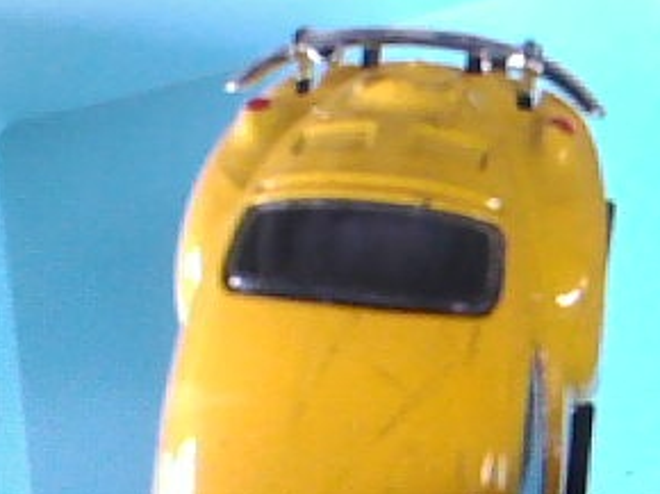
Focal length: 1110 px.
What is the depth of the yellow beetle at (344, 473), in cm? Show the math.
Real size ~ 3.8 cm
Edges: (157, 456), (563, 493)
Apparent size = sqrt((563 - 157)**2 + (493 - 456)**2) = 408 px
Distance from the camera = focal length * real size / apparent size = 1110 * 3.8 / 408 = 10.3 cm
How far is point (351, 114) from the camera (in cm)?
10.7
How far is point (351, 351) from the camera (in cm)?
9.6
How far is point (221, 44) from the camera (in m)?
0.336
